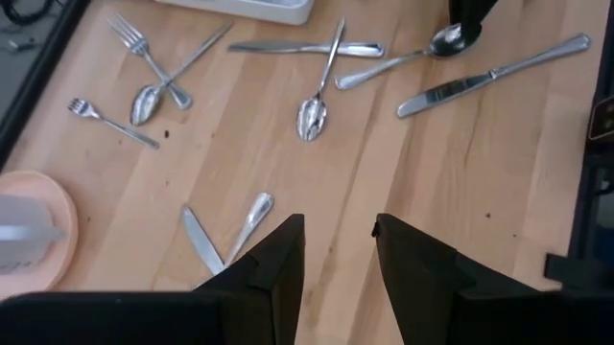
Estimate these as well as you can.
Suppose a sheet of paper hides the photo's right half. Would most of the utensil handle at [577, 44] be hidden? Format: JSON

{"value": "yes"}

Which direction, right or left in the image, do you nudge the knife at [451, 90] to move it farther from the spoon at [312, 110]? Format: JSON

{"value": "right"}

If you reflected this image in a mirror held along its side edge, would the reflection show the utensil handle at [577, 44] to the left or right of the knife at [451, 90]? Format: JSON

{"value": "left"}

